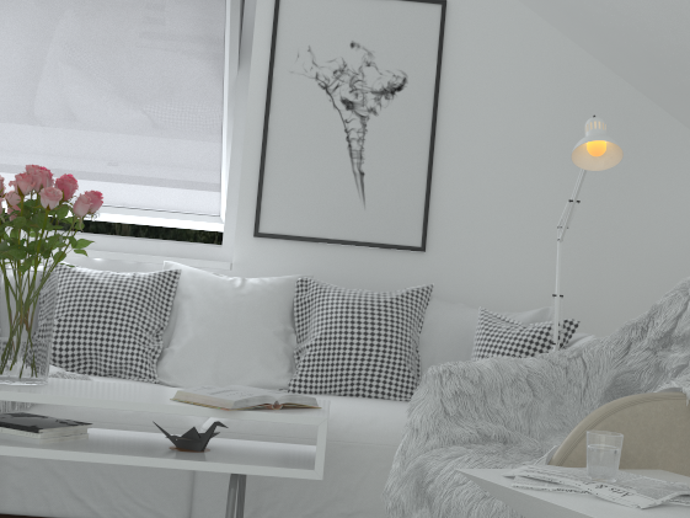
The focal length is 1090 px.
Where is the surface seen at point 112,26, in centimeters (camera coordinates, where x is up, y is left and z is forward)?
(99, 99, 471)

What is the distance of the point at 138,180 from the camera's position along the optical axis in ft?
16.5

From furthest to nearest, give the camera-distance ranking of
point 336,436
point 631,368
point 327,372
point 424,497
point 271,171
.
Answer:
1. point 271,171
2. point 327,372
3. point 336,436
4. point 631,368
5. point 424,497

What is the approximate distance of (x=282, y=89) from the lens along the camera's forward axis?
459 centimetres

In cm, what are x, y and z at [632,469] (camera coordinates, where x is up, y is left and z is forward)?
(-45, -62, 233)

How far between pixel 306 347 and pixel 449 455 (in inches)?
57.9

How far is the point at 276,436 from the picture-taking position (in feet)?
11.5

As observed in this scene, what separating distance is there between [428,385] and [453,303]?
4.71ft

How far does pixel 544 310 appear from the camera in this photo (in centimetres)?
397

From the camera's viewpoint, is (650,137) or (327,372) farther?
(650,137)

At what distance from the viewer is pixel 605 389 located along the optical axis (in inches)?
114

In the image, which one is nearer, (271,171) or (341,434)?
(341,434)

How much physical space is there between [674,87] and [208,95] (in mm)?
1988

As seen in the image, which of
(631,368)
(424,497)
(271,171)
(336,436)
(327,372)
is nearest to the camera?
(424,497)

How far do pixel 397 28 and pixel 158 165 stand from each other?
1.27 metres

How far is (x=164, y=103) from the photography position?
191 inches

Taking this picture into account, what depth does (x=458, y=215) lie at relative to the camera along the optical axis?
15.0 ft

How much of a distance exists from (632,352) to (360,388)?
1.31 m

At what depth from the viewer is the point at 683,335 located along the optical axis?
2787mm

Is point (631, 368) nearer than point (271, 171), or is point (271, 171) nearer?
point (631, 368)

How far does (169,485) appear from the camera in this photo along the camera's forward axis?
11.4 ft

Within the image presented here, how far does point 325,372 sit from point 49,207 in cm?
141

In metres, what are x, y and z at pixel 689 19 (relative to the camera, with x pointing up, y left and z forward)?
(0.81, -1.17, 3.65)
